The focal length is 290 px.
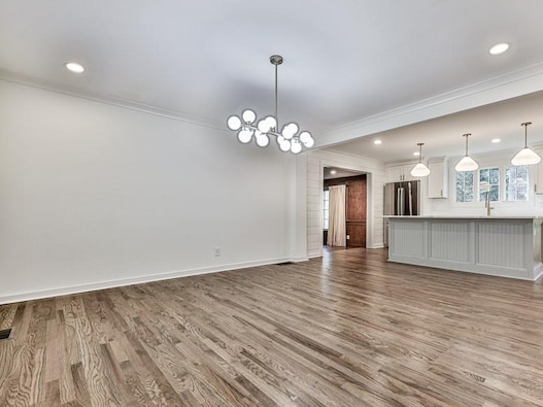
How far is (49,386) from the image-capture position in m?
1.76

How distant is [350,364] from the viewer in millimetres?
2053

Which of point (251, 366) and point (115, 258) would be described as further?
point (115, 258)

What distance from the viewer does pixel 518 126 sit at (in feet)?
17.6

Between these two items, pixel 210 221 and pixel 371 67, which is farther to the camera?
pixel 210 221

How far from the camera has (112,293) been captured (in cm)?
382

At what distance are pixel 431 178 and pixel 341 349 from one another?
293 inches

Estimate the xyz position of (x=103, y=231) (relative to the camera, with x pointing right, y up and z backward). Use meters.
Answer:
(-2.40, -0.40, -4.05)

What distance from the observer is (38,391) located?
1.72 meters

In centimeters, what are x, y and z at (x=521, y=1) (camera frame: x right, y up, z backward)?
(199, 160, -230)

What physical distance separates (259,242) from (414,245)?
3.34 metres

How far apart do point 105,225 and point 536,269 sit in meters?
6.89

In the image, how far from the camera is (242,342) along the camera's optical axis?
2.39 metres

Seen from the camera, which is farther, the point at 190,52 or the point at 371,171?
the point at 371,171

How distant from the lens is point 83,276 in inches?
152

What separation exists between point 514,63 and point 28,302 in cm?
626

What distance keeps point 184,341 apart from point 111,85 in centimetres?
334

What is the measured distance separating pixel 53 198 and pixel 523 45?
5631 millimetres

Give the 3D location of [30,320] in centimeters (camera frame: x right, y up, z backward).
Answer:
(-242, -118, -283)

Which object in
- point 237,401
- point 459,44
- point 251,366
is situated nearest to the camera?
point 237,401

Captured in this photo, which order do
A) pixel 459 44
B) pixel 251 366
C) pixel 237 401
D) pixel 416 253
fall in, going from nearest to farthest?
1. pixel 237 401
2. pixel 251 366
3. pixel 459 44
4. pixel 416 253

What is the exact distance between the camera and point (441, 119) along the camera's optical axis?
427 cm

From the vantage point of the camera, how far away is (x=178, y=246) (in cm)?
477
